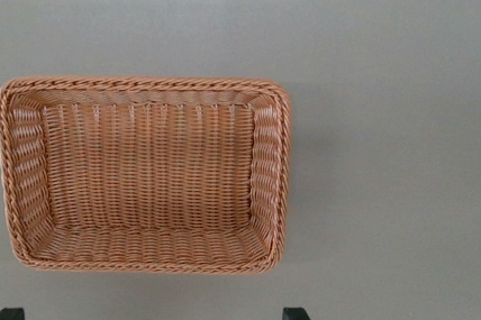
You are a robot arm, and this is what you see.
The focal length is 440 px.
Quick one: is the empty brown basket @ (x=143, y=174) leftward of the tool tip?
Yes
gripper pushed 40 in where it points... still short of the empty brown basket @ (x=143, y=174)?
No
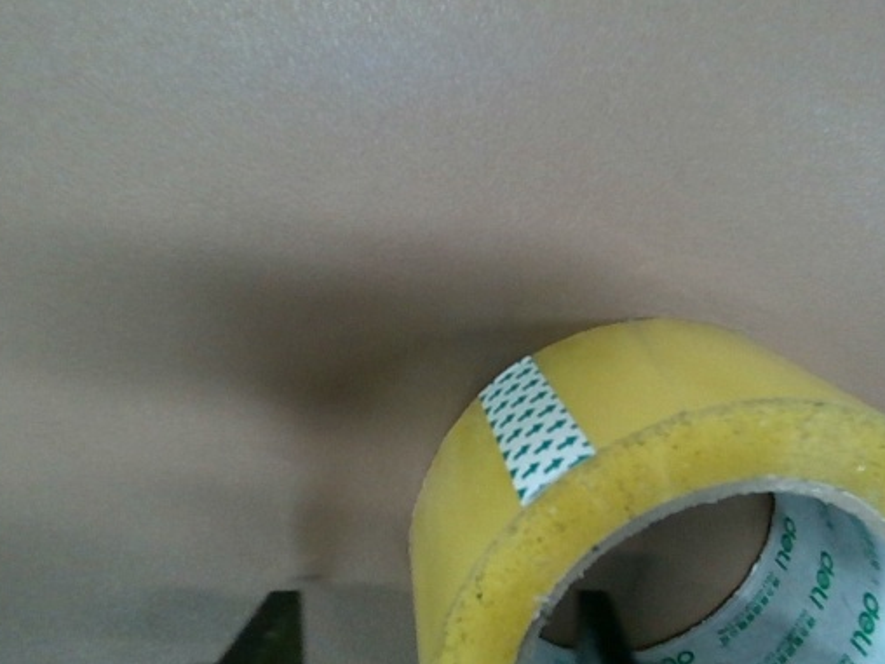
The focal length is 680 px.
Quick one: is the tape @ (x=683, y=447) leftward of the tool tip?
No
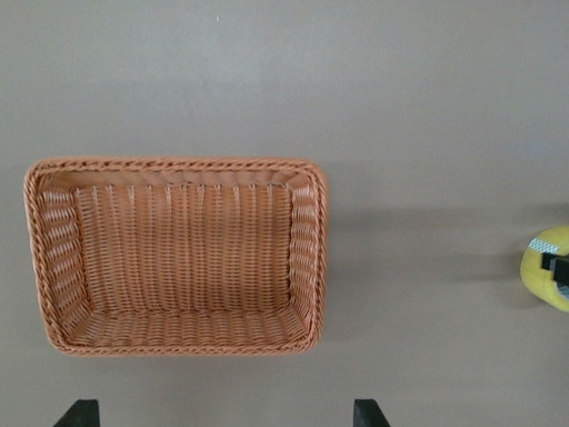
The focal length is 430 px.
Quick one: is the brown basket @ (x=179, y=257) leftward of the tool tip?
Yes
